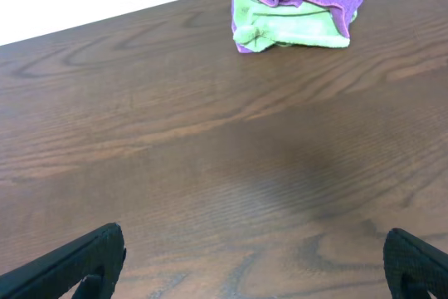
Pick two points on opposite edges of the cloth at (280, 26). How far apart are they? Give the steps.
True size ≈ 16.3 cm
Edges: (232, 26), (334, 26)
Apparent size = 334 - 232 = 102 px
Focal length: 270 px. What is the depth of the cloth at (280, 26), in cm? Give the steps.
Depth = focal length × true size / apparent size = 270 × 16.3 / 102 = 43.1 cm
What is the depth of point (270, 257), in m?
0.300
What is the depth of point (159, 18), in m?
0.537
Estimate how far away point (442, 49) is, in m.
0.423
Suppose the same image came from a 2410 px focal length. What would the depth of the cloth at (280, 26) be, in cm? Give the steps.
Depth = focal length × true size / apparent size = 2410 × 16.3 / 102 = 385.1 cm
